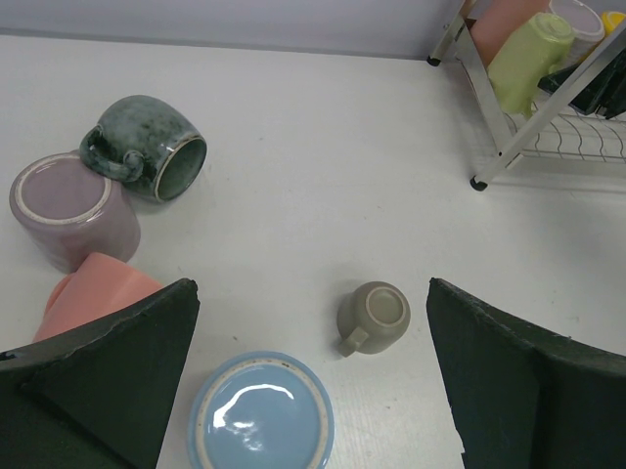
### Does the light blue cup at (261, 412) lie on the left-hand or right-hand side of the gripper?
left

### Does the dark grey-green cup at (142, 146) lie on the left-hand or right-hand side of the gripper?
left

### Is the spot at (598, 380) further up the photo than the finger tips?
no

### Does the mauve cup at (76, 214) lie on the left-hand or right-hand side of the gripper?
left

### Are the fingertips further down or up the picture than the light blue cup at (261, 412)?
up

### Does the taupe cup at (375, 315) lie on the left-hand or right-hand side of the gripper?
right

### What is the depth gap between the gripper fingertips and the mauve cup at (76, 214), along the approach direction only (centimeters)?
12.6 centimeters

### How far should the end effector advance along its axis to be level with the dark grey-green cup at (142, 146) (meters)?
0.202 meters

